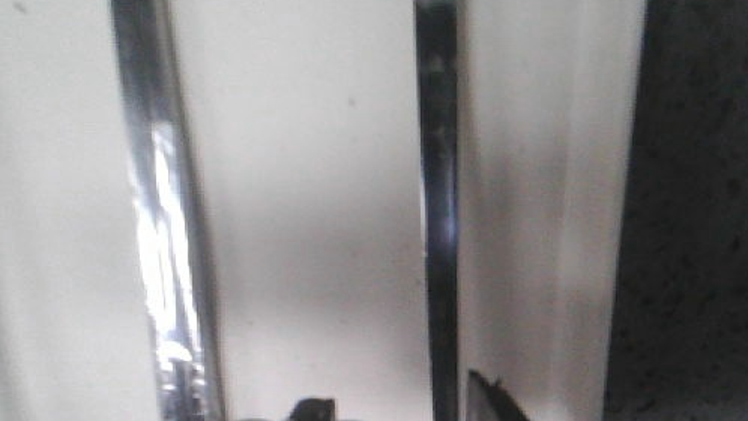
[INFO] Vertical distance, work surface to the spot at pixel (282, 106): 0.0 centimetres.
